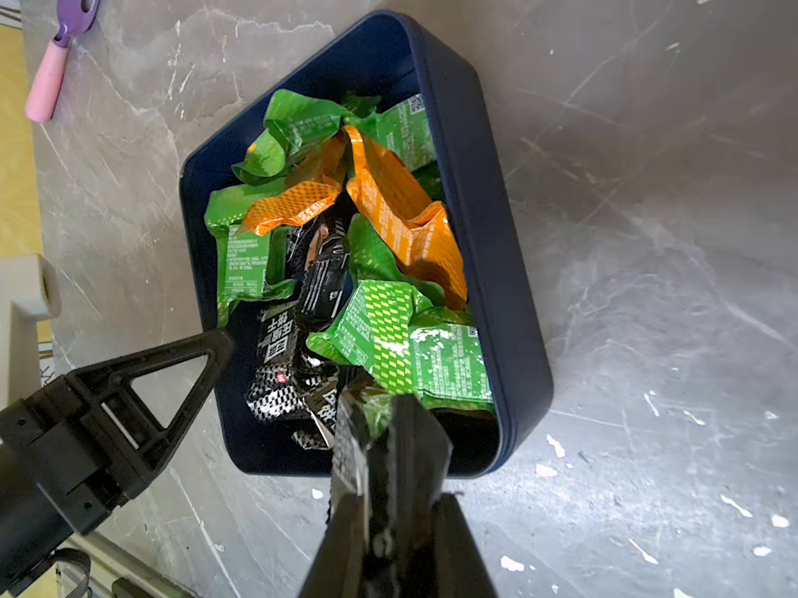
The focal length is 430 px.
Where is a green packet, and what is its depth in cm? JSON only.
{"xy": [248, 253], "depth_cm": 25.7}
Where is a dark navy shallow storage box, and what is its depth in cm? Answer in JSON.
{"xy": [387, 59], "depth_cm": 21.6}
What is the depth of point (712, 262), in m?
0.167
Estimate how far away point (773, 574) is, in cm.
16.2
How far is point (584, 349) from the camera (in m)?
0.195
